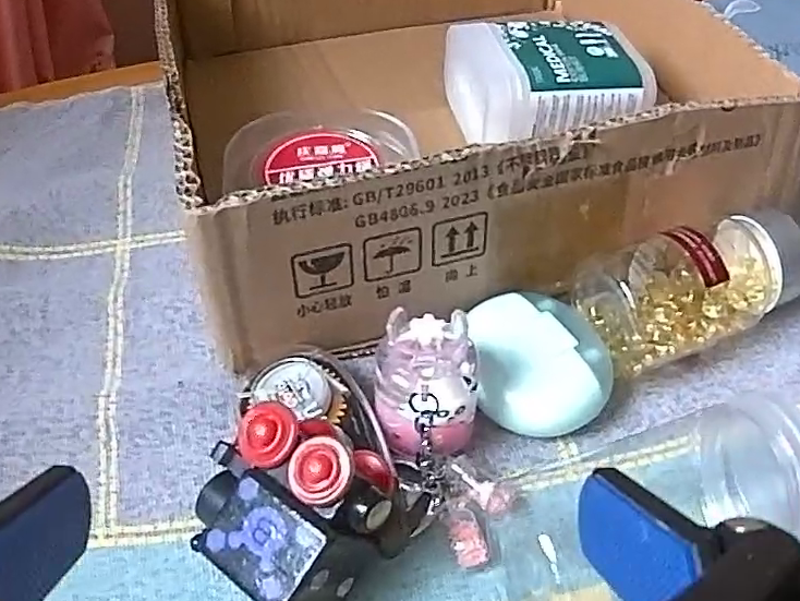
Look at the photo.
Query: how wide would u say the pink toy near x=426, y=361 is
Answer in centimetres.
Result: Best guess: 3.0 centimetres.
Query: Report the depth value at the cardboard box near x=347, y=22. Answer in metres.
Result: 0.465 metres.
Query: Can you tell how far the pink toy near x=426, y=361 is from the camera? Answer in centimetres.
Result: 23.7 centimetres or so.
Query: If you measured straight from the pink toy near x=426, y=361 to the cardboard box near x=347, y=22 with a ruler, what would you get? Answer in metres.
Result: Looks like 0.290 metres.
